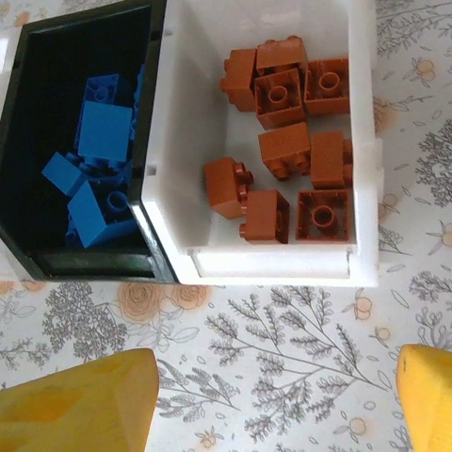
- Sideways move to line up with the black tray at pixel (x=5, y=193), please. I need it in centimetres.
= 17.4 left
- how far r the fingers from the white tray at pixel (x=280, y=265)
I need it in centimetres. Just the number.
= 11.3
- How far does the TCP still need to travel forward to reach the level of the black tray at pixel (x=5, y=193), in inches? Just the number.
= 6.1
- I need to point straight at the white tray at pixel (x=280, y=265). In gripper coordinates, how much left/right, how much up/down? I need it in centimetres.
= 0.4 right / 3.5 down
